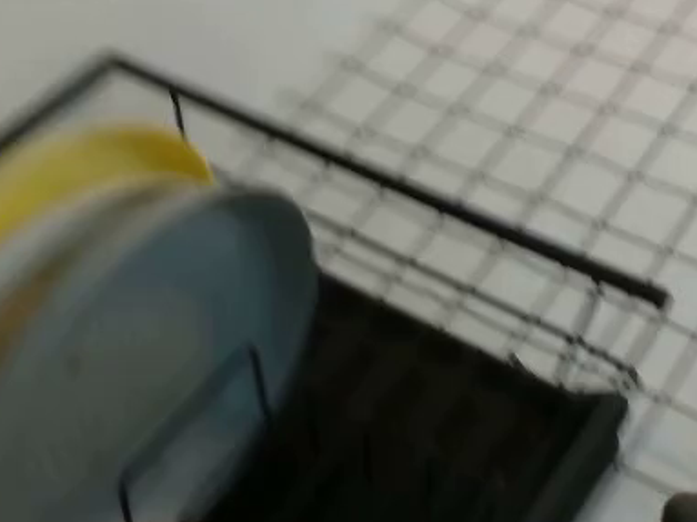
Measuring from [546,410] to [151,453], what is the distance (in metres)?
0.191

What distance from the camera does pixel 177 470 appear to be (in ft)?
1.569

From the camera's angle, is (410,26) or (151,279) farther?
(410,26)

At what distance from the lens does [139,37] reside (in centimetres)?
57.5

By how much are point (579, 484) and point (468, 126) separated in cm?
27.0

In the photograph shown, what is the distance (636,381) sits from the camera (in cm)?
54.8

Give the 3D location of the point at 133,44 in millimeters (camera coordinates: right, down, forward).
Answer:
(-110, -111, 574)

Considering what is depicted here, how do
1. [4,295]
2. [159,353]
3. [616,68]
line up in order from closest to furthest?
[4,295]
[159,353]
[616,68]

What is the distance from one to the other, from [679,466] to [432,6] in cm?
38.3

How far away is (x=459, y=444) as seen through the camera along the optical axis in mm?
521

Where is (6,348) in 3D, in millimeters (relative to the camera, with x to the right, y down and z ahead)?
(-118, 30, 384)

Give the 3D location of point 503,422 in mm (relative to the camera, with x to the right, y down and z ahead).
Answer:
(74, 78, 529)

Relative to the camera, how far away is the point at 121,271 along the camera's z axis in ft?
1.330

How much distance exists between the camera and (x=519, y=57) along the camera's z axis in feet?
2.413

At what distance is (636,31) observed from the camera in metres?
0.754

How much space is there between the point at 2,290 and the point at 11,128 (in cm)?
17.5

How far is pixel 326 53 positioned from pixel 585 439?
34.3 centimetres

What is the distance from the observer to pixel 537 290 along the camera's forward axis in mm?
597

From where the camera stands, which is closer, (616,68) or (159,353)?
(159,353)

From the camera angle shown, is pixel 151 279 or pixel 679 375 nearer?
pixel 151 279

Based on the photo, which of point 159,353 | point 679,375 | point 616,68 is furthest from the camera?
point 616,68

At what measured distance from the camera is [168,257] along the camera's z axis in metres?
0.422

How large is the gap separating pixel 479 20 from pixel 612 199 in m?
0.185
